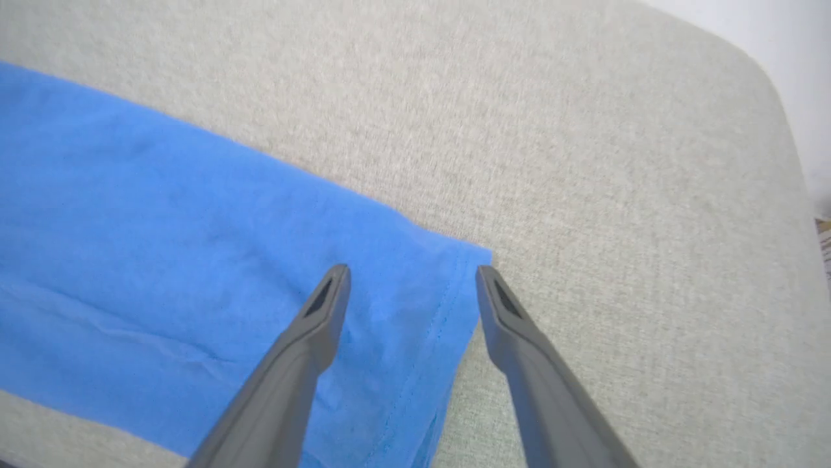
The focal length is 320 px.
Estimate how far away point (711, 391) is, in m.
0.168
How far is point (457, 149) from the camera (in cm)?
18.9
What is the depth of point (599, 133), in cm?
21.1
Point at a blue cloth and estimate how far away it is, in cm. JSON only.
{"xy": [174, 238], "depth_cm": 15.2}
